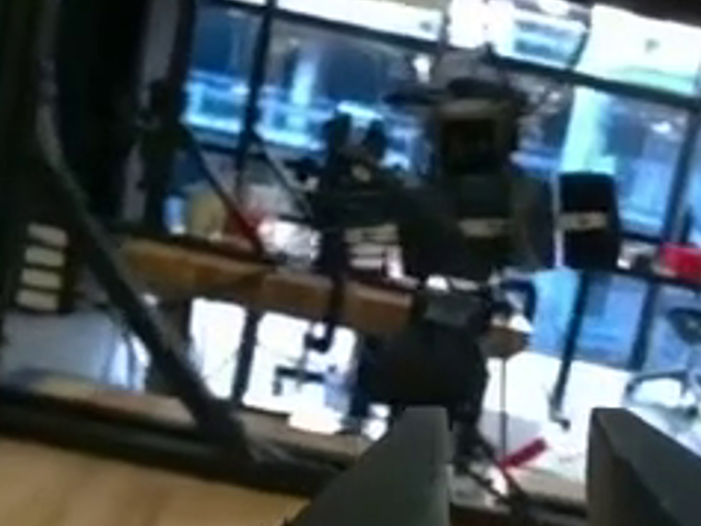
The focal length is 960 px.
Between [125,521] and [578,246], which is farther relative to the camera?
[125,521]

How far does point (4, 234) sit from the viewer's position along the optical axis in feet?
2.535

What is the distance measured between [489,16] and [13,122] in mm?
3947

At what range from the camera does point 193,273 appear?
1.779 meters

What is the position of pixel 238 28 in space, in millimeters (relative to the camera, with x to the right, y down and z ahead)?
(-452, -973, 4114)

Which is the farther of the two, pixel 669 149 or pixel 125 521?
pixel 669 149

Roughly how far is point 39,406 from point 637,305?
387.1cm

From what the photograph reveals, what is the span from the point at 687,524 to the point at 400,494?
2.4 centimetres

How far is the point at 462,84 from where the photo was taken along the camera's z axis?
66.5 centimetres

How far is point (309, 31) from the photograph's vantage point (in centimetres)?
443.9

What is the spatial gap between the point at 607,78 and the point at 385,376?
3.993 meters

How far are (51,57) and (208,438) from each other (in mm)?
324

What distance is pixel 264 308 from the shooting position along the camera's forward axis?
176.8 cm

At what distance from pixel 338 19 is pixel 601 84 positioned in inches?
49.65

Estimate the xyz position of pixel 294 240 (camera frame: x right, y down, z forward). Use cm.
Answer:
(-11.0, -4.5, 204.0)

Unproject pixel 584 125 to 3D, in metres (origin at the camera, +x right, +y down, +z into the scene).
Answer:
(1.112, -0.650, 4.517)

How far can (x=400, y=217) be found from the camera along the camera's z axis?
62.7 cm

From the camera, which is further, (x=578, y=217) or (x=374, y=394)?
(x=374, y=394)

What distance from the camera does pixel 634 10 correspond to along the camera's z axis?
14.515 feet

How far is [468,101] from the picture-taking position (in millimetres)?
652

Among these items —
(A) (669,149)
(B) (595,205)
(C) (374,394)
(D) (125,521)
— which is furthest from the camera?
(A) (669,149)

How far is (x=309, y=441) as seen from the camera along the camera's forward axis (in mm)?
857

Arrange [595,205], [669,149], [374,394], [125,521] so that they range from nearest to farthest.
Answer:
[595,205], [125,521], [374,394], [669,149]
